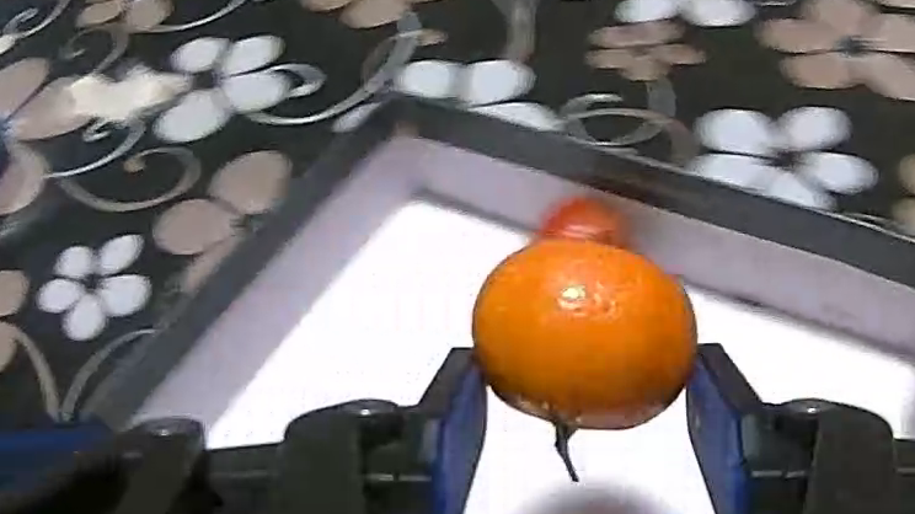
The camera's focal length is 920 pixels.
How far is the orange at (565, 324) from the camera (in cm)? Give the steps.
Real span ≈ 3.4 cm
Edge pixels: (487, 278), (680, 392)
Apparent span = sqrt((680 - 487)^2 + (392 - 278)^2) = 224 px
Depth = focal length * real span / apparent span = 920 * 3.4 / 224 = 14.0 cm
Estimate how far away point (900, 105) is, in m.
0.33
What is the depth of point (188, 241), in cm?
29.2
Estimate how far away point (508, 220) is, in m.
0.28
